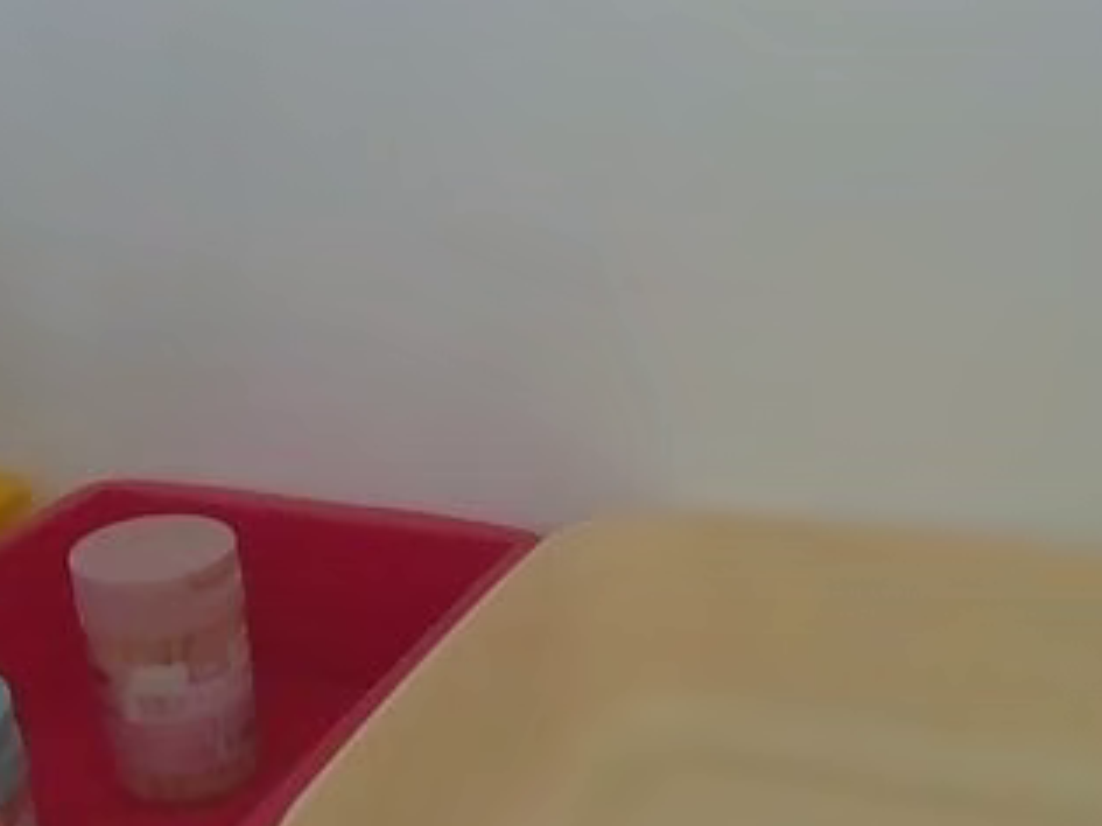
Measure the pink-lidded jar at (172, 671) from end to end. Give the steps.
True size ~ 8.8 cm
Endpoints: (147, 520), (193, 796)
Size in pixels = sqrt((193 - 147)**2 + (796 - 520)**2) = 280 px
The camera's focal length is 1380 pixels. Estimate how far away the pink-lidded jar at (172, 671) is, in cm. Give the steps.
Depth = focal length * true size / size in pixels = 1380 * 8.8 / 280 = 43.4 cm
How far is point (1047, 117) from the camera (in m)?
0.384
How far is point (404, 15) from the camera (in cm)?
42.0
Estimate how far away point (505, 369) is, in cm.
46.0
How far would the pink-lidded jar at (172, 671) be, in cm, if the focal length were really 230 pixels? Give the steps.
Depth = focal length * true size / size in pixels = 230 * 8.8 / 280 = 7.2 cm
